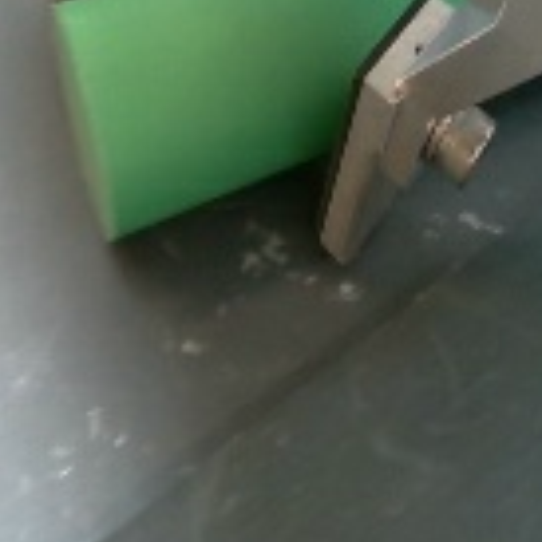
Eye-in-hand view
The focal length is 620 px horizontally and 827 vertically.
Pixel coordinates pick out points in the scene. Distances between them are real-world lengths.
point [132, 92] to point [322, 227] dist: 4 cm
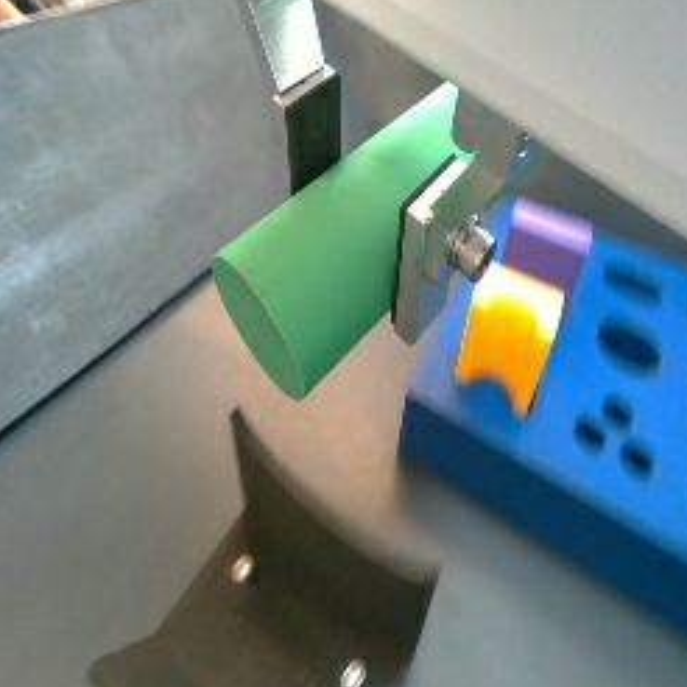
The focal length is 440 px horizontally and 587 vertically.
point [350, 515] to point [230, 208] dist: 27 cm
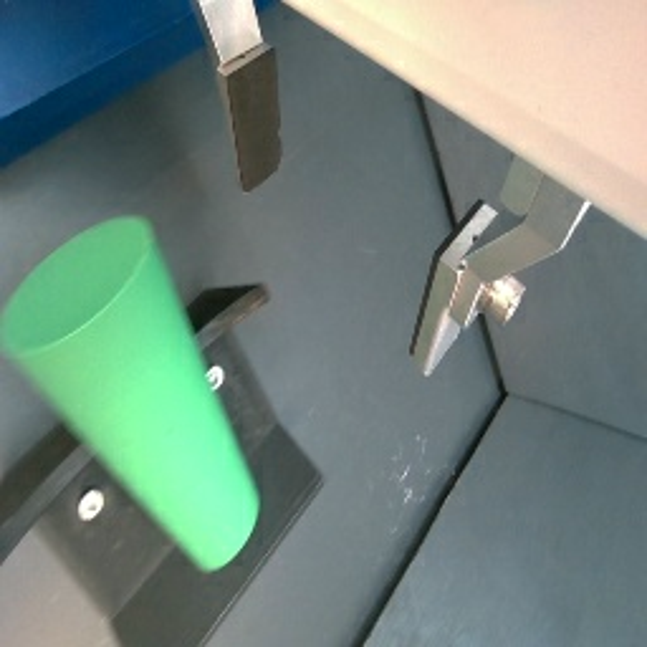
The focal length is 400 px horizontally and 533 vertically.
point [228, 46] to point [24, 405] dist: 16 cm
